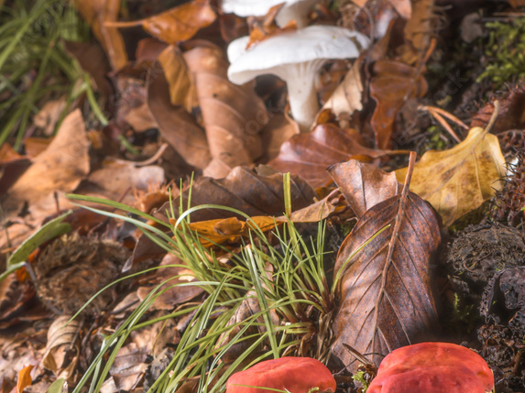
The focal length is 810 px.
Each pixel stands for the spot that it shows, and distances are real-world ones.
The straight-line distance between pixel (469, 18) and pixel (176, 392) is 10 inches.
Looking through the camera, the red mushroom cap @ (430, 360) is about 10 inches away.
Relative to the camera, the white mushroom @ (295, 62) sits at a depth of 16 inches.
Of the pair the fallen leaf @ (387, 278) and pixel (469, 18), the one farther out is pixel (469, 18).
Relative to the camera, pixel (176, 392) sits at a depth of 13 inches.
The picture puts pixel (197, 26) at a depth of 19 inches.
